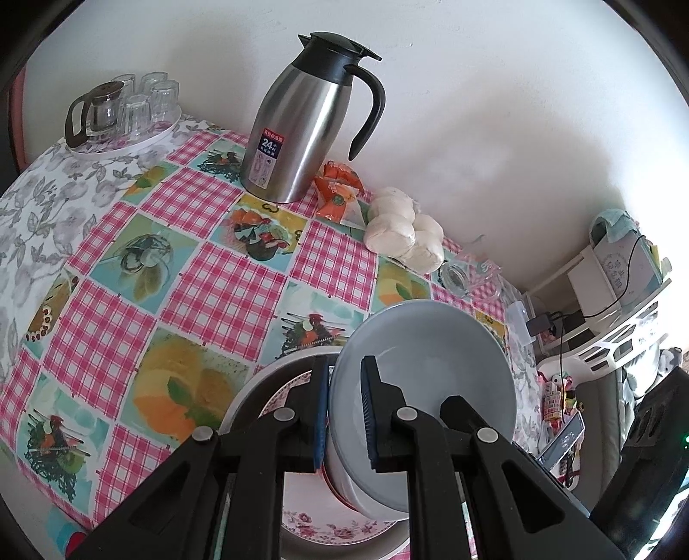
[request] The steel thermos jug near column 301, row 125 is how far from the camera? I need it in meters. Number only.
[reply] 0.295
[request] closer to camera: the tray near column 144, row 144 or the spot at pixel column 147, row 399?
[reply] spot at pixel column 147, row 399
[request] Compute the depth difference, the orange snack packet near column 338, row 194 minus the spot at pixel column 136, row 269. I need it in meters. Number only.
[reply] 0.162
[request] Can you see whether the spot at pixel column 316, row 289 or the spot at pixel column 522, row 170 is farther from the camera?
[reply] spot at pixel column 522, row 170
[request] The spot at pixel column 272, row 126 — depth? I need it in meters. Number only.
[reply] 0.294
[request] how far the orange snack packet near column 338, row 194 from the steel thermos jug near column 301, row 125
I need it in meters. Number only.
[reply] 0.136
[request] I want to know how far the spot at pixel column 370, row 253 is from the camera. I need it in meters. Number only.
[reply] 0.436
